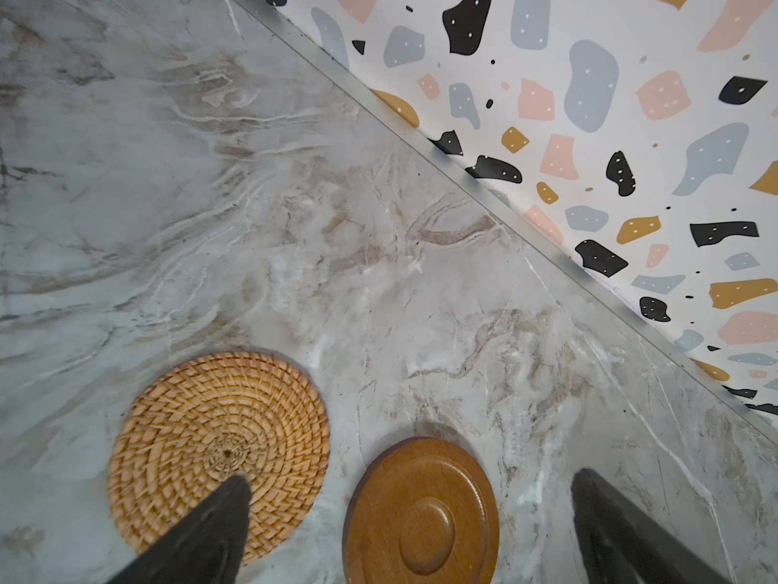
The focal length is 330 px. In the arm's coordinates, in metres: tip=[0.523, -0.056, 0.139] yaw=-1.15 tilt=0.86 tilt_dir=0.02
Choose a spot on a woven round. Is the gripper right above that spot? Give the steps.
Woven round: at (231, 414)
Where the gripper would land: (322, 456)
Gap right in the image ≈ -0.052 m
Gap up in the image ≈ 0.022 m
Image right, in the arm's axes = (cos(yaw), sin(yaw)) = (cos(-1.15), sin(-1.15)) = (0.408, -0.913)
Image up, in the arm's axes = (-sin(yaw), cos(yaw)) = (0.913, 0.408)
Move = gap right × image right + gap up × image up = -0.052 × (0.408, -0.913) + 0.022 × (0.913, 0.408) = (-0.001, 0.056) m
Goal = tip + move = (0.523, -0.056) + (-0.001, 0.056) = (0.522, 0.000) m
Distance to move = √((-0.001)² + 0.056²) = 0.056 m
Lined up (within 0.02 m)? 0.056 ≥ 0.02, so no
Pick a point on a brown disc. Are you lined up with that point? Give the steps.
Brown disc: at (422, 516)
Where the gripper would land: (322, 456)
Gap right in the image ≈ 0.067 m
Gap up in the image ≈ -0.037 m
Image right, in the arm's axes = (cos(yaw), sin(yaw)) = (cos(-1.15), sin(-1.15)) = (0.408, -0.913)
Image up, in the arm's axes = (-sin(yaw), cos(yaw)) = (0.913, 0.408)
Move = gap right × image right + gap up × image up = 0.067 × (0.408, -0.913) + (-0.037) × (0.913, 0.408) = (-0.006, -0.076) m
Goal = tip + move = (0.523, -0.056) + (-0.006, -0.076) = (0.517, -0.132) m
Distance to move = √((-0.006)² + (-0.076)²) = 0.076 m
Lined up (within 0.02 m)? 0.076 ≥ 0.02, so no
